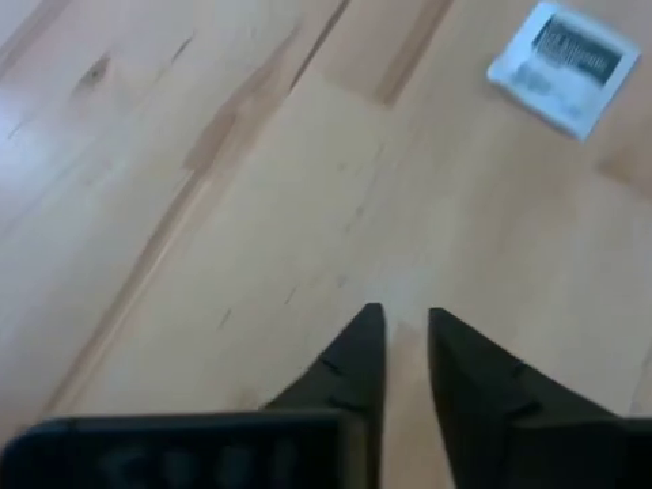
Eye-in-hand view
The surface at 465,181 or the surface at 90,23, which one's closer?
the surface at 465,181
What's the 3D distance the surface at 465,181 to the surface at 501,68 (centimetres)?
5.8 cm
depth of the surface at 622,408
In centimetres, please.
14.5 cm
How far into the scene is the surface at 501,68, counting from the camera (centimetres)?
18.9 cm
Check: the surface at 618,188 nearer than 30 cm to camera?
yes
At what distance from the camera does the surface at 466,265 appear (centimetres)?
16.6 cm
